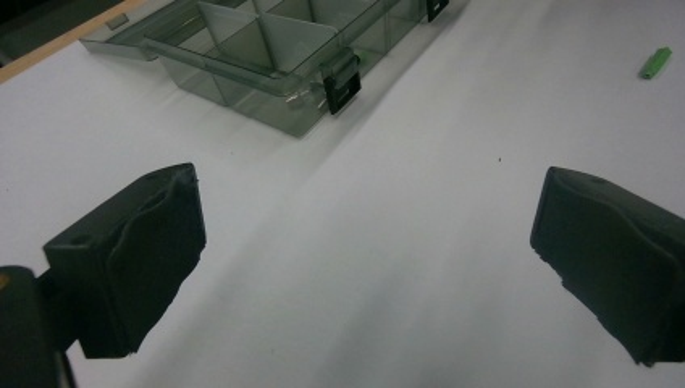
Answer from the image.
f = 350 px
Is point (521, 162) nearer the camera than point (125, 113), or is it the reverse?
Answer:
Looks like point (521, 162).
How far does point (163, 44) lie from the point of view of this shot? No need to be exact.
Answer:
Close to 9 inches.
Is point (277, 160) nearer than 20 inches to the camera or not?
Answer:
Yes.
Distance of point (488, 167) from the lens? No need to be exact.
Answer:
7 inches, roughly.
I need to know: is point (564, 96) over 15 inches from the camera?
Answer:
No.
